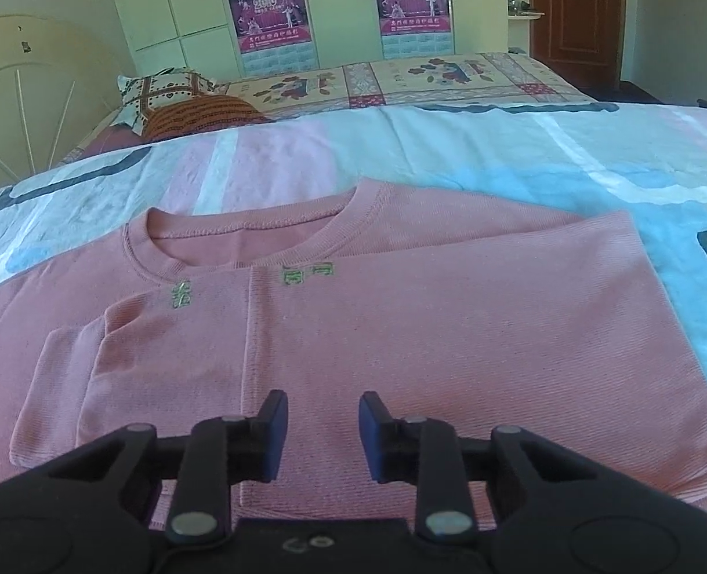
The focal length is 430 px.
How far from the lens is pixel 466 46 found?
2.107m

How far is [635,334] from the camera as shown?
7.57 inches

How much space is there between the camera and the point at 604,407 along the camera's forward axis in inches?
6.65

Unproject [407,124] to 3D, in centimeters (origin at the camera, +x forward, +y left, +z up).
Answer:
(39.6, -5.3, 15.7)

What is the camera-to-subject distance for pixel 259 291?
0.806ft

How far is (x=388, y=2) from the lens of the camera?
6.313 feet

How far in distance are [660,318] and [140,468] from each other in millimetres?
247

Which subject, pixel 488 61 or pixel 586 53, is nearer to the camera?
pixel 488 61

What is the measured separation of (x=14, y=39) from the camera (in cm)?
95.7

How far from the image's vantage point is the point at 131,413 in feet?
0.633

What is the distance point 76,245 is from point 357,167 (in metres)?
0.252

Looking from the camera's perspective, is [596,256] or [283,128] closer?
[596,256]

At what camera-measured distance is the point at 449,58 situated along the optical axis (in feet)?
5.377

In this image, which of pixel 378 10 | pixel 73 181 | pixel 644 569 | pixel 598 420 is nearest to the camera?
pixel 644 569

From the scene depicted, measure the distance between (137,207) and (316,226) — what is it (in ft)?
0.584

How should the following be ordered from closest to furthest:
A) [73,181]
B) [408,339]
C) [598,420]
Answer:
[598,420] → [408,339] → [73,181]

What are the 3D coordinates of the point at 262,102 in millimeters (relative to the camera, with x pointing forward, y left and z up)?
(1425, 317, 662)

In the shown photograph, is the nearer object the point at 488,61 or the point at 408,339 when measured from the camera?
the point at 408,339

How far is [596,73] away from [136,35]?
3.146m

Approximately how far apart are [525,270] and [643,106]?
1.268 ft

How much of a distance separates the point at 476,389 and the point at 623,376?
0.077 m

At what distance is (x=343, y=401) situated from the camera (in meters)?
0.191

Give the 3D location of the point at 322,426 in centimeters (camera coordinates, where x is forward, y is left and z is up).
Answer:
(18.3, 1.3, -6.1)
